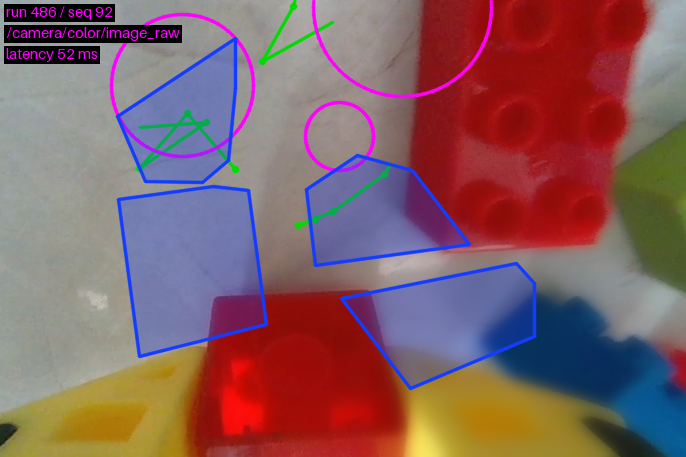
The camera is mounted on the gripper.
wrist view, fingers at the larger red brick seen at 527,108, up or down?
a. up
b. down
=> a. up
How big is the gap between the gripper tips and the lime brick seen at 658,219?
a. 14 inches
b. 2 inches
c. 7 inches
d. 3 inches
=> d. 3 inches
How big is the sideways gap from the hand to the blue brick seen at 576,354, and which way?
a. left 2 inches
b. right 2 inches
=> b. right 2 inches
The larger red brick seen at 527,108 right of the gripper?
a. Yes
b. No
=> a. Yes
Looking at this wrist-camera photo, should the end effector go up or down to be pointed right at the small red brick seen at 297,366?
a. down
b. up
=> b. up
